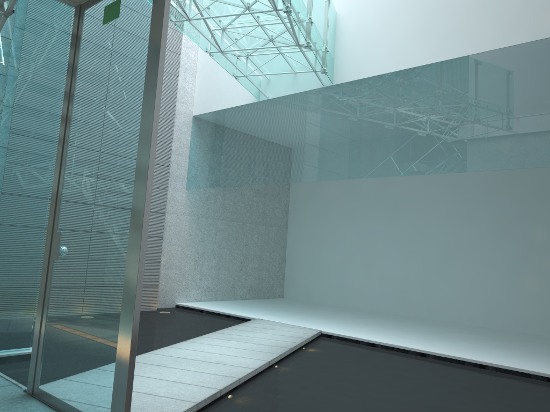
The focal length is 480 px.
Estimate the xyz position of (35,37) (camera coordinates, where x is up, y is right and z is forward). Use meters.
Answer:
(0.96, -1.50, 2.99)

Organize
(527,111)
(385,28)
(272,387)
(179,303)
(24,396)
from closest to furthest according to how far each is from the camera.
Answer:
(24,396)
(272,387)
(527,111)
(385,28)
(179,303)

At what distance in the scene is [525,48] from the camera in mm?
3996

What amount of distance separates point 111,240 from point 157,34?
0.90m

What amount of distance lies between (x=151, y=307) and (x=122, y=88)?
437cm

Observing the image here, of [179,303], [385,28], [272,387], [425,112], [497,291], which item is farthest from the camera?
[179,303]

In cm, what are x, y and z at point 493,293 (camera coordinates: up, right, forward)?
(-132, 277, 602)

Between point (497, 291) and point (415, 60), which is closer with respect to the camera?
point (415, 60)

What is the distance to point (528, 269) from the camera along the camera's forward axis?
19.0 ft

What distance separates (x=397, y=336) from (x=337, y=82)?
2.77m

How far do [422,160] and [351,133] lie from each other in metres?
0.87

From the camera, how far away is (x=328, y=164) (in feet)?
16.9

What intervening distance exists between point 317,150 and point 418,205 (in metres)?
2.32

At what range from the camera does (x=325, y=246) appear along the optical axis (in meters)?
7.81

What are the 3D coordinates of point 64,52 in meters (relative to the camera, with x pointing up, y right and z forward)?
(0.77, -1.18, 2.67)

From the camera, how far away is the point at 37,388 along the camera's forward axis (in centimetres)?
231

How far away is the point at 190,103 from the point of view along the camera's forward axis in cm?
684

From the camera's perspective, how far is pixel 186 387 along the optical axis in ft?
8.64

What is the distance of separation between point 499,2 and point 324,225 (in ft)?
14.7

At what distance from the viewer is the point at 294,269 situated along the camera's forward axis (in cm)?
815

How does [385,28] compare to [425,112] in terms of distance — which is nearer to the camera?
[425,112]

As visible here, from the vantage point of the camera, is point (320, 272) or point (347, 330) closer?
point (347, 330)

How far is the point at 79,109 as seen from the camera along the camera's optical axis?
2.43 meters
